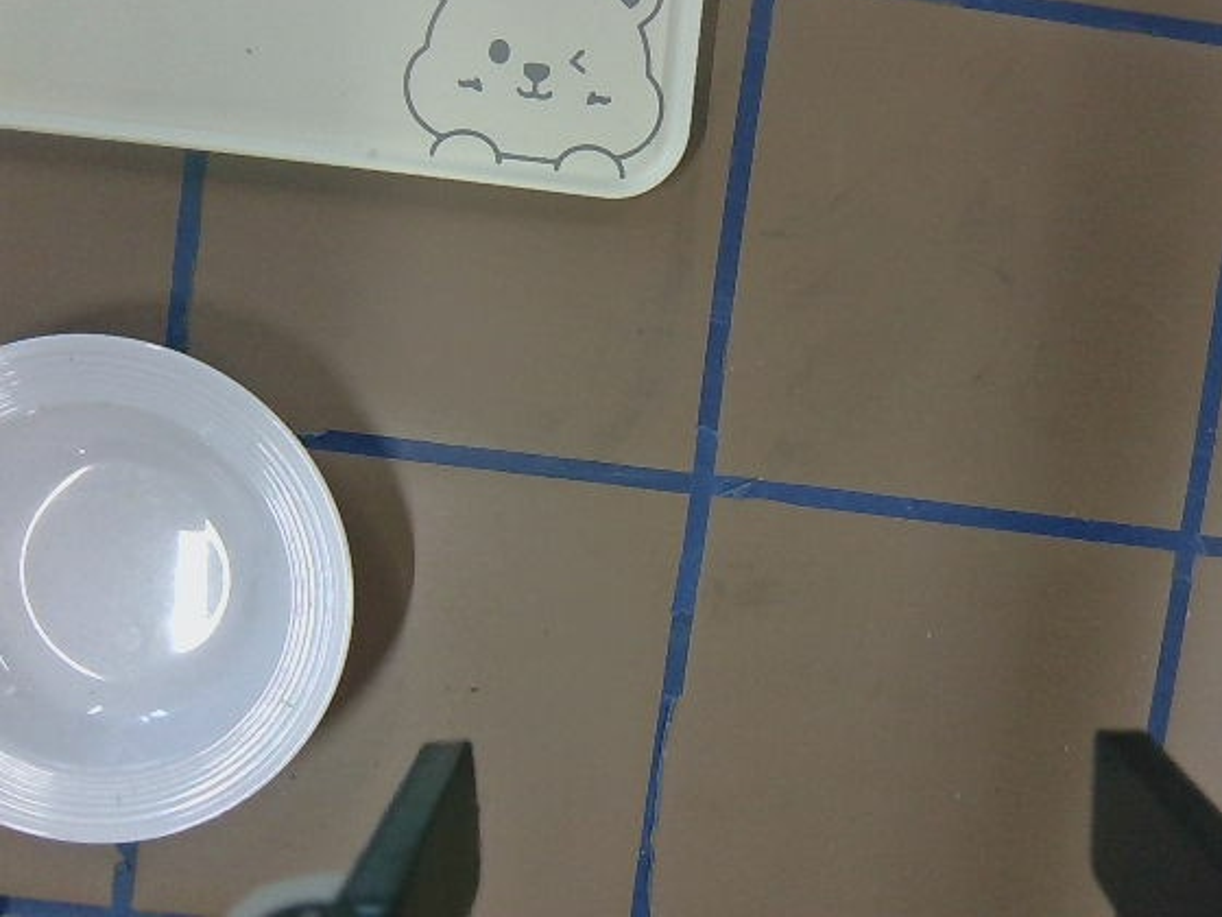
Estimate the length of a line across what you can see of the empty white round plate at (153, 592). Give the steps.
Real size ~ 21.6 cm
Edge pixels: (177, 352), (177, 832)
Apparent size = 832 - 352 = 480 px
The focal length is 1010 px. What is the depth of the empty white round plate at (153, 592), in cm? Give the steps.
Distance = focal length * real size / apparent size = 1010 * 21.6 / 480 = 45.5 cm
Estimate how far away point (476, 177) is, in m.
0.461
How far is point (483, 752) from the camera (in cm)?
48.4
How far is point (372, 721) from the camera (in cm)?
48.0
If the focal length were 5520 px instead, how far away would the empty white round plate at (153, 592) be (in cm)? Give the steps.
Distance = focal length * real size / apparent size = 5520 * 21.6 / 480 = 248.4 cm
